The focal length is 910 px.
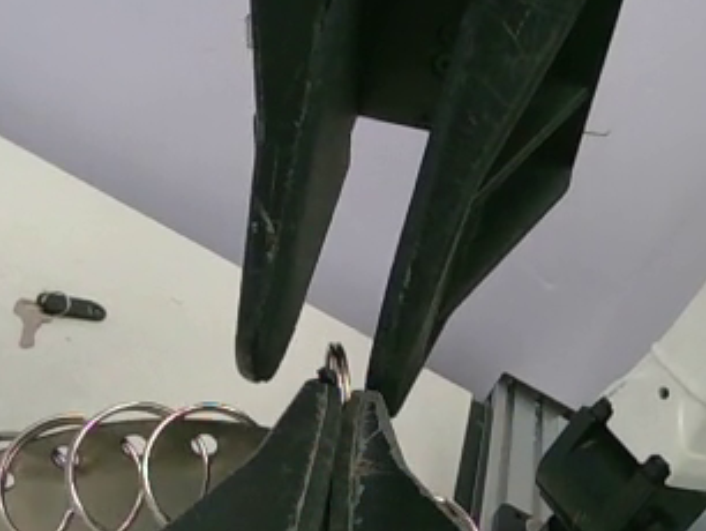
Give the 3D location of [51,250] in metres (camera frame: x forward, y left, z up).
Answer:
(0.679, 0.223, 0.011)

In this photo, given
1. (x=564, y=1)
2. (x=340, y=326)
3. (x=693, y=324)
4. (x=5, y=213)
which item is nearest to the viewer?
(x=564, y=1)

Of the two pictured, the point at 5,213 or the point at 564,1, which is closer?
the point at 564,1

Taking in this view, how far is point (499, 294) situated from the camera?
31.99 inches

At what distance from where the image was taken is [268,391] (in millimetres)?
653

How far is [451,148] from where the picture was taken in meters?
0.148

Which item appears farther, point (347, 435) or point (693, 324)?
point (693, 324)

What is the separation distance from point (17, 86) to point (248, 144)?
22.3 centimetres

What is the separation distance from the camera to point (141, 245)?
0.749m

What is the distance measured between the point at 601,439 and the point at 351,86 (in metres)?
0.370

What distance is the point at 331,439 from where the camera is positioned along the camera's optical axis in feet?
0.378

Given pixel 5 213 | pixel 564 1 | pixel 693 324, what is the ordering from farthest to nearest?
pixel 5 213
pixel 693 324
pixel 564 1

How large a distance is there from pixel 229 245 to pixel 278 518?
2.521 feet

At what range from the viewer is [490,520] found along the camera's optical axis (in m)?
0.642

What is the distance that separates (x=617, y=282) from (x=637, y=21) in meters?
0.219

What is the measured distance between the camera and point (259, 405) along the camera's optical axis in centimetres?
63.2

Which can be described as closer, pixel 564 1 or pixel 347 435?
pixel 347 435

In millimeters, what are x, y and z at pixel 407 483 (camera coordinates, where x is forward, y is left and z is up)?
(100, -6, -24)

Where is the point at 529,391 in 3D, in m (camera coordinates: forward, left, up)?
(0.849, -0.167, -0.119)

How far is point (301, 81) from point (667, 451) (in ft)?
1.256

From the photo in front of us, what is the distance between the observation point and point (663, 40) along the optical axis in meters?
0.720

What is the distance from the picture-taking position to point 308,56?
5.95 inches

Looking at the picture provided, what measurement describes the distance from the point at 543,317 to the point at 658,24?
26.4cm
